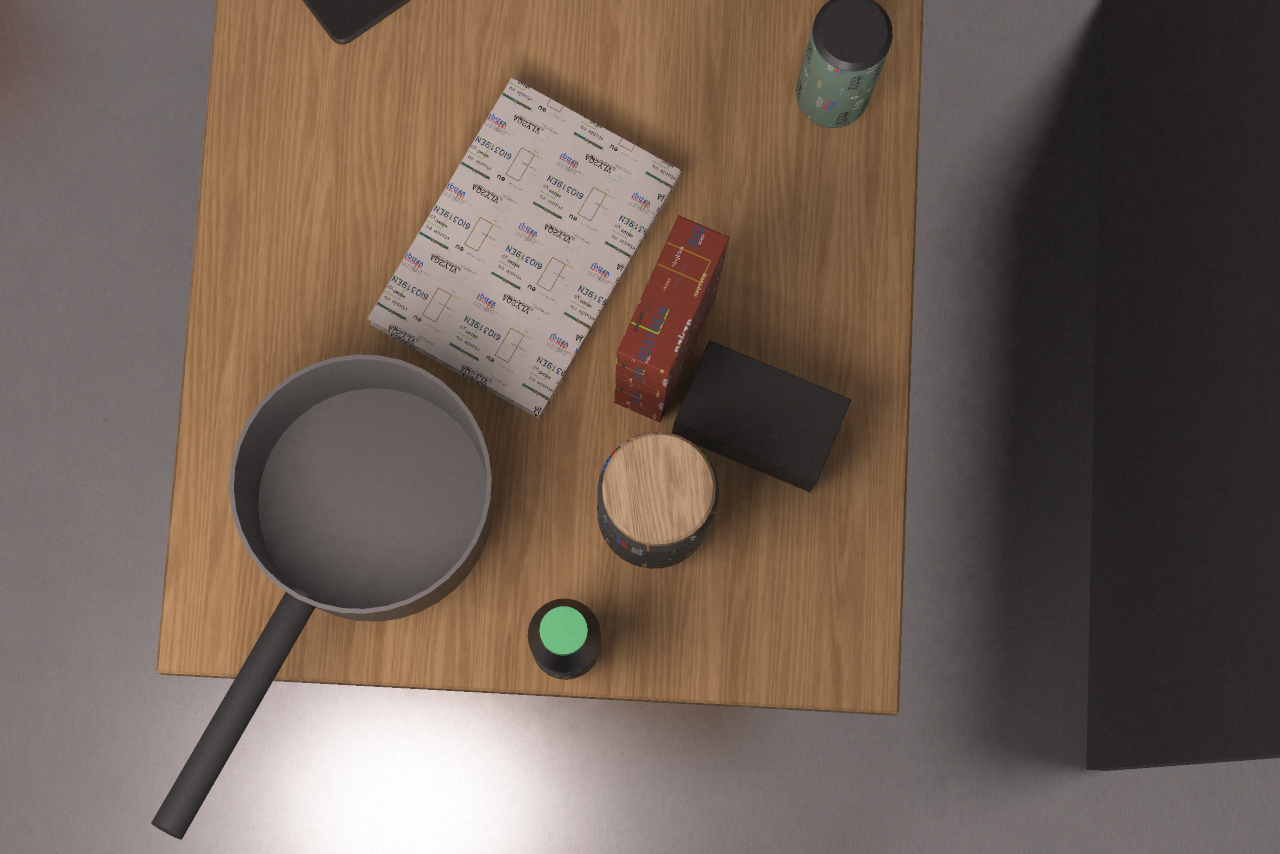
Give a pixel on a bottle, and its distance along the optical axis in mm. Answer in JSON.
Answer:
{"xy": [564, 638], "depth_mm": 1414}

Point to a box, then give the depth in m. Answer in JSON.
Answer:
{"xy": [760, 416], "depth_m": 1.520}

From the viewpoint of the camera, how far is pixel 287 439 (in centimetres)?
155.9

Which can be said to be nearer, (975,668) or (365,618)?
(365,618)

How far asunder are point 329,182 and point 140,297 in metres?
0.771

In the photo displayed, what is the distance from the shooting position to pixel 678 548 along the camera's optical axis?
1.449 metres

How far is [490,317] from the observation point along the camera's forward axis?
5.122 feet

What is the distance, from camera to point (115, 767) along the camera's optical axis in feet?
7.308

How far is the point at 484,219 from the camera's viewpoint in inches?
61.92

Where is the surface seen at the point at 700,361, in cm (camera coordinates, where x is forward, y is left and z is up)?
(152.6, -4.1, 4.4)

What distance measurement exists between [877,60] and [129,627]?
3.639ft

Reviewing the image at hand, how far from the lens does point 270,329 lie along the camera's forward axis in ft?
5.170

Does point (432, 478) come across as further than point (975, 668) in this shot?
No

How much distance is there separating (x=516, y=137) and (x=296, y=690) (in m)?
0.847

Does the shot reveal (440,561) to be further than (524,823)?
No

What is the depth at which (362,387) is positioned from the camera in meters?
1.560

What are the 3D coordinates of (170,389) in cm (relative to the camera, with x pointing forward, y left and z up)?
(229.2, 47.7, 3.8)

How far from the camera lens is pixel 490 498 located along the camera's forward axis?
1463 millimetres

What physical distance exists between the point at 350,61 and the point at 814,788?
961mm
